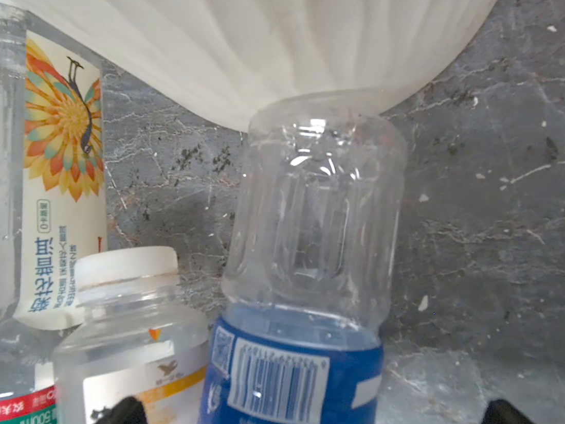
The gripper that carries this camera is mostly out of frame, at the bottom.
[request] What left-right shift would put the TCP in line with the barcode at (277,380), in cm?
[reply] Lining my fingers up with the barcode at (277,380) takes a sideways move of 1.0 centimeters left.
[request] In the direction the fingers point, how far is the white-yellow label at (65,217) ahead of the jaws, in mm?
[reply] Along where the gripper points, the separation between its tips and the white-yellow label at (65,217) is 74 millimeters.
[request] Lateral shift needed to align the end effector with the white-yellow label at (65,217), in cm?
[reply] To be in line with the white-yellow label at (65,217), the fingertips should slide 10.7 centimeters left.
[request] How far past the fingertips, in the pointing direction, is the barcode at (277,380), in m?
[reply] The forward offset of the barcode at (277,380) from the gripper's fingertips along the gripper's pointing direction is 0.009 meters.
